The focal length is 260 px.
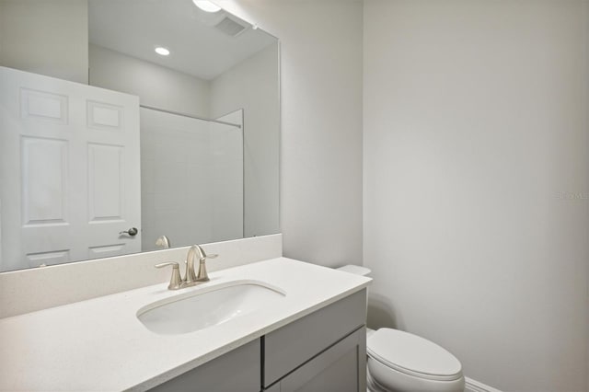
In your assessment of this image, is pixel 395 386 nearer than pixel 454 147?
Yes

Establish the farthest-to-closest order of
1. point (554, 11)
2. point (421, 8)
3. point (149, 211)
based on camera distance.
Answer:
point (421, 8), point (554, 11), point (149, 211)

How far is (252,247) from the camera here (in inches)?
49.5

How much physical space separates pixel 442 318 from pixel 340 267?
25.8 inches

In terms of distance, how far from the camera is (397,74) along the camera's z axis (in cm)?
176

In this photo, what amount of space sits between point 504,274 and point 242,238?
4.45 feet

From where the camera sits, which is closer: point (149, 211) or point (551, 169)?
point (149, 211)

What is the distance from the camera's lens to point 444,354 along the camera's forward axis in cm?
121

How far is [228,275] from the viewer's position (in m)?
1.06

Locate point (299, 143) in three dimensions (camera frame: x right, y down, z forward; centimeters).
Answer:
(3, -30, 152)

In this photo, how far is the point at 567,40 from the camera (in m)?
1.21

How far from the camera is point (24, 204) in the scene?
74cm

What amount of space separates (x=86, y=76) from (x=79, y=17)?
19 cm

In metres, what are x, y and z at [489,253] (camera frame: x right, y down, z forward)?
(1.04, 0.31, 1.42)

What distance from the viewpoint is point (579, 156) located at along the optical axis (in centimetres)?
118

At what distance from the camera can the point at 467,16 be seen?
57.7 inches

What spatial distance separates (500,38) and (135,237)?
76.6 inches

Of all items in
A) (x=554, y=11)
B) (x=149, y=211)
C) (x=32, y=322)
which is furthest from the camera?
(x=554, y=11)

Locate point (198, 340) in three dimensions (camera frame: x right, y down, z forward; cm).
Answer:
(-21, 32, 58)

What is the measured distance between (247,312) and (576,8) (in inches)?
75.9

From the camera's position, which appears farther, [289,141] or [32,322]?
[289,141]

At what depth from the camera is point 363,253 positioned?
1.96m

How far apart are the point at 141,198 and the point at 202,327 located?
1.65 feet
